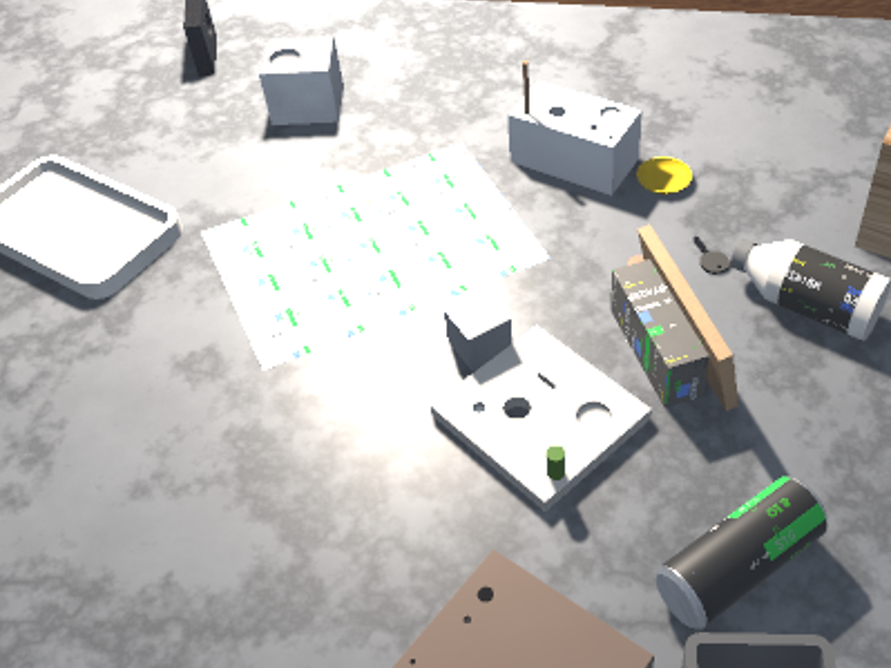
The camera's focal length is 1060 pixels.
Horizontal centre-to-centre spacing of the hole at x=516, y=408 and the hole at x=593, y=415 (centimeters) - 6.6 cm
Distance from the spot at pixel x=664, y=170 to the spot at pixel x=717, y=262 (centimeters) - 14.7 cm
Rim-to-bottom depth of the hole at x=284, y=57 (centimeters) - 0.7 cm
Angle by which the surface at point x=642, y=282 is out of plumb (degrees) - 90°
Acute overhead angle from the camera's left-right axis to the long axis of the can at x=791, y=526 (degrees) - 34°
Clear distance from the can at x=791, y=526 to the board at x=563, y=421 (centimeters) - 10.8 cm
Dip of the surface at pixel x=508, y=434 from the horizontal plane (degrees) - 0°
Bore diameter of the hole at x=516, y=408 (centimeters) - 2.4 cm
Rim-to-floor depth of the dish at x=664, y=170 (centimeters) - 0.7 cm
